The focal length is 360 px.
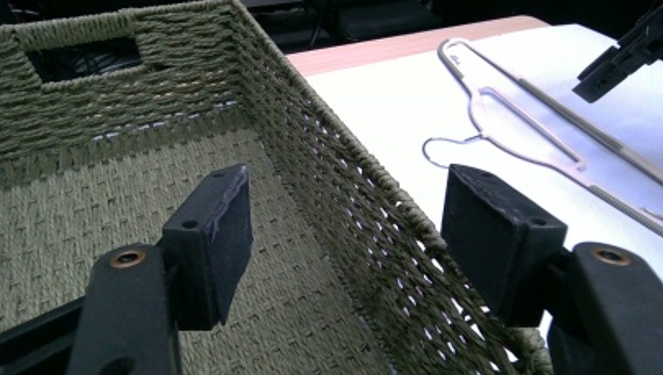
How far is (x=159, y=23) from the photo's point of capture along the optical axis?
300 millimetres

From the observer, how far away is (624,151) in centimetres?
39.8

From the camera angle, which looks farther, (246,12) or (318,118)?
(246,12)

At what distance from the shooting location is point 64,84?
295 millimetres

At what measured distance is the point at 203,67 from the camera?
34.4 centimetres

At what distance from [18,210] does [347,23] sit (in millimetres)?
1031

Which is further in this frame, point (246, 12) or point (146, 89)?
point (146, 89)

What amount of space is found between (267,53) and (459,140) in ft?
0.761

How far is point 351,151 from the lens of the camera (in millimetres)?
193

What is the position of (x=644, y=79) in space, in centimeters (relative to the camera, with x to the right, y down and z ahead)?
(46.1, -15.9, 53.0)

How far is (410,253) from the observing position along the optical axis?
17.0 centimetres

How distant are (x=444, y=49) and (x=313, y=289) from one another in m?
0.441

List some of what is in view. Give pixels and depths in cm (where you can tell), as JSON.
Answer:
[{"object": "empty green woven basket", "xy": [339, 143], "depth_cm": 20.2}, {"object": "cream wooden hanger", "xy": [519, 118]}, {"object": "handle cutout", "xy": [81, 58], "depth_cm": 156.1}]

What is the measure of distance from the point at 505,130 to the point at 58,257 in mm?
448

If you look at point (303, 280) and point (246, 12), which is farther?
point (246, 12)

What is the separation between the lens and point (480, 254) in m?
0.091

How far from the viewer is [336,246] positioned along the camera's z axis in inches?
9.95

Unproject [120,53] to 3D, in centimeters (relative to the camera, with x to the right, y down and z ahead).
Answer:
(-98.5, -62.6, 162.6)
